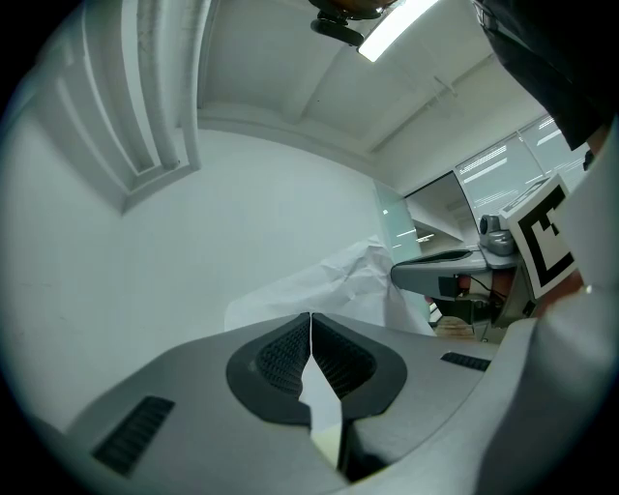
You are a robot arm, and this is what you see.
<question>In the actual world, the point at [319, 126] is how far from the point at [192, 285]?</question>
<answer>269.5 cm.</answer>
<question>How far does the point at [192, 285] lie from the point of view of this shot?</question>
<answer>73.1 cm.</answer>
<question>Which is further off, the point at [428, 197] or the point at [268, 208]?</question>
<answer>The point at [428, 197].</answer>
